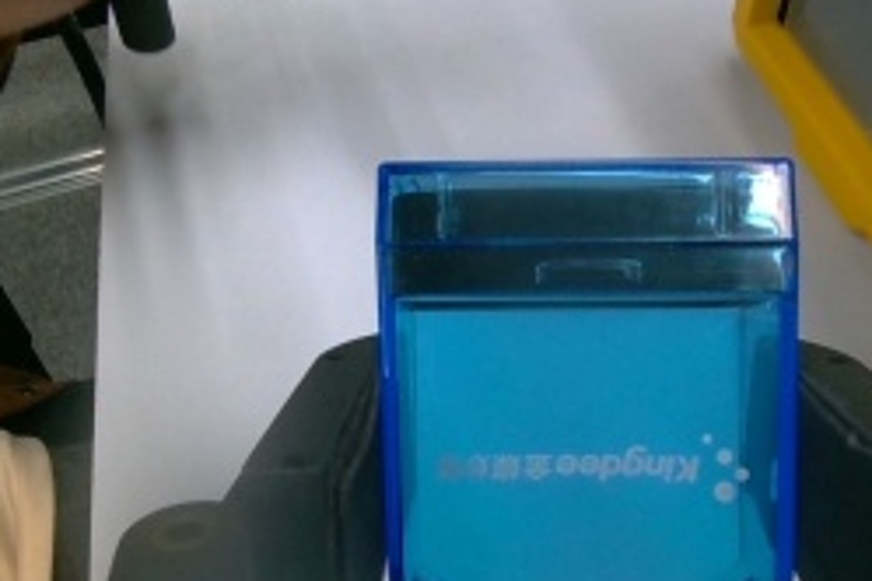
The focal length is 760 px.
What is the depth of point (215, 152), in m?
0.359
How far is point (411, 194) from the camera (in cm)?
7.7
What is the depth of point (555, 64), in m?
0.383
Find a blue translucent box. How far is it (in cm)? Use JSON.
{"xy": [590, 348], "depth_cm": 7.6}
